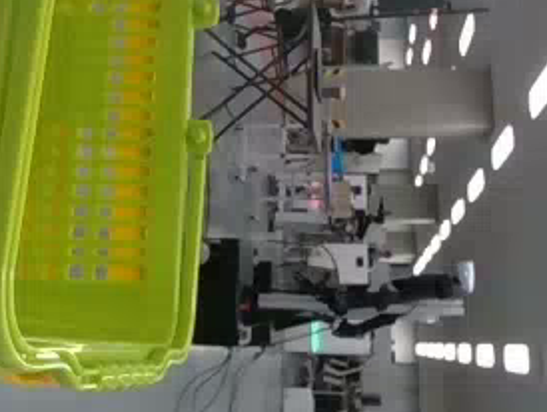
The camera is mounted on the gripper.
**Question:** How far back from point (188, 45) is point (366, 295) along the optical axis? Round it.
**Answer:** 158 in.

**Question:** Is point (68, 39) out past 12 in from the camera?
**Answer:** Yep.

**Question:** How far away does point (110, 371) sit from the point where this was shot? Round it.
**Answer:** 13 in.

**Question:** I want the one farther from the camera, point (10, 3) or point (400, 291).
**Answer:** Point (400, 291).

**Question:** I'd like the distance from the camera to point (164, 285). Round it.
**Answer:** 18 in.

